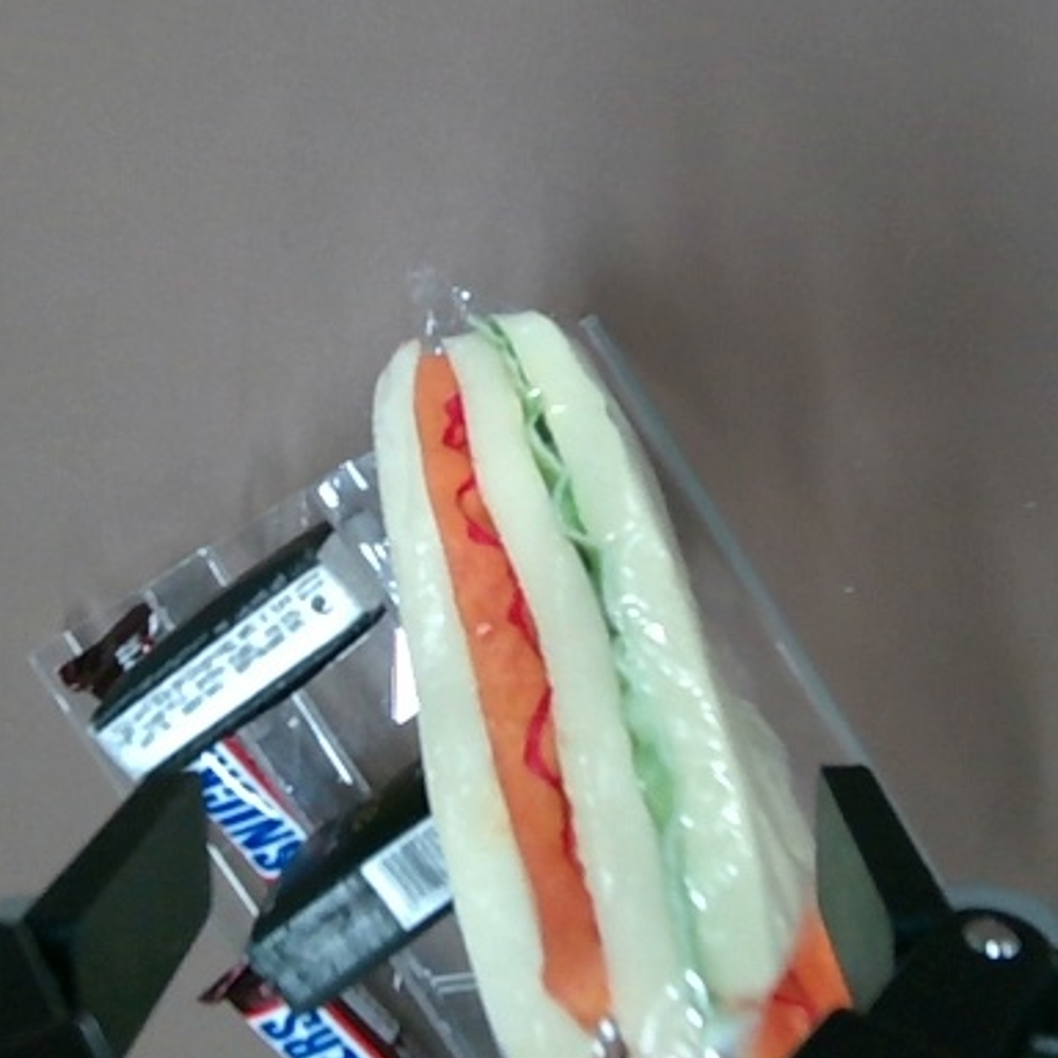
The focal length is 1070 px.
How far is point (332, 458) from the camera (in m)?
0.403
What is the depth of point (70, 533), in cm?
40.8
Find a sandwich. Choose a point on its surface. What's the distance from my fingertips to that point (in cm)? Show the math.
Where the fingertips would meet: pixel (521, 779), depth ≈ 15.5 cm
Sandwich: pixel (626, 847), depth ≈ 16.3 cm
Forward = object depth - fingertip depth = 16.3 - 15.5 = 0.8 cm
Right of the fingertips ≈ 1.6 cm
Down from the fingertips ≈ 1.3 cm
Distance = sqrt(forward^2 + right^2 + down^2) = sqrt(0.8^2 + 1.6^2 + 1.3^2) = 2.2 cm
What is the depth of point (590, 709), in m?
0.179
